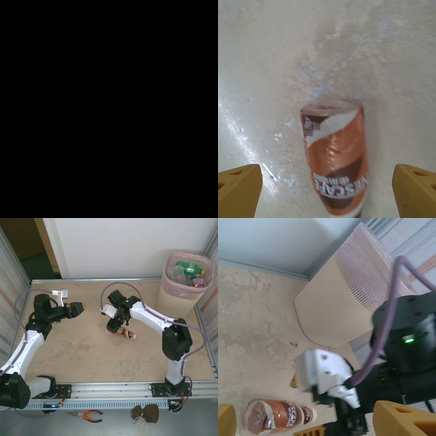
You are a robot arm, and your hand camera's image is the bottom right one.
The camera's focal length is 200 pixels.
Prompt: Let's figure out how wide the bottle at x=274, y=416 is.
Response: 52 millimetres.

Prompt: Estimate, in the real 3D scene, the distance from the bottle at x=274, y=416 to the bin at x=341, y=306.
Response: 329 millimetres.

